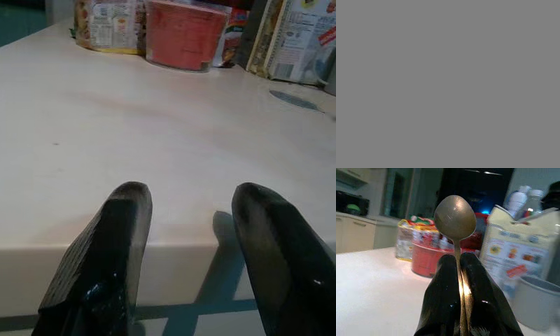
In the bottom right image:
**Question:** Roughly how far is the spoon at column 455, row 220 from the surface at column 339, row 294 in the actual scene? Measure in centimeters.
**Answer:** Close to 23.7 cm.

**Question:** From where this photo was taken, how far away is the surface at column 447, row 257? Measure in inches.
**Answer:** Looks like 3.5 in.

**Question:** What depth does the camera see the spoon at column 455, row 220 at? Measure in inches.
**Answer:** Approximately 4.9 in.

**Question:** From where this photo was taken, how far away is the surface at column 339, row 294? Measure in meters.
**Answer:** The depth is 0.234 m.

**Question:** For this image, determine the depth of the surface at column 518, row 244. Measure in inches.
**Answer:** Depth: 12.7 in.

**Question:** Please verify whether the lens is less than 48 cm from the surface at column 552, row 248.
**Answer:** Yes.

